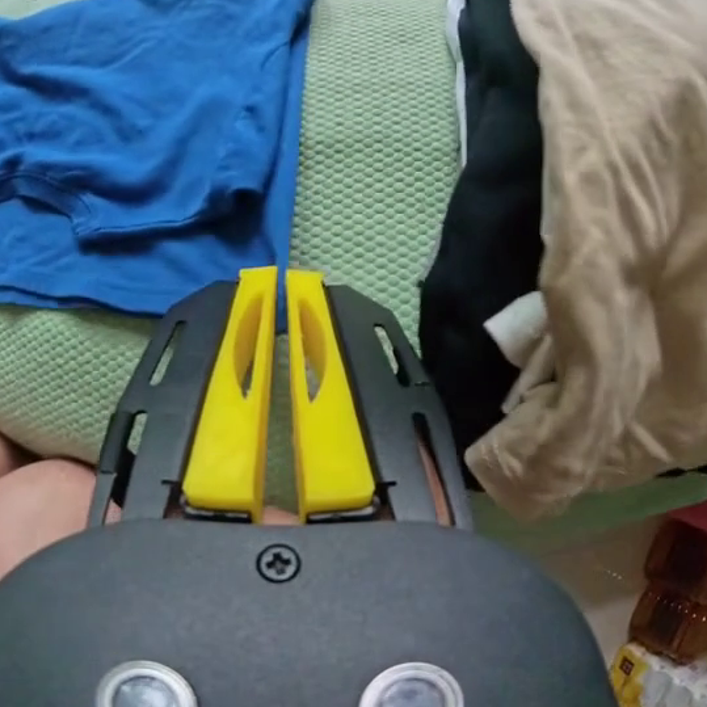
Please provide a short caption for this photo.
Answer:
Gripper above garments on a green textured surface
Work out how far the spot at pixel column 160, row 395 is from the camera's viewpoint. Give it in mm.
Answer:
Approx. 72 mm
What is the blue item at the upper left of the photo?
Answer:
It is a blue fabric garment.
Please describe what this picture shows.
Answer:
A dark gripper with two yellow fingers is held over a green textured surface on which blue, black and beige garments are lying, with part of a person's bare skin visible at the lower left.
Taking the spot at pixel column 533, row 165 as the reference, how far behind it is the shirt located at column 102, row 133 in depth (mm)?
Answer:
Approx. 50 mm
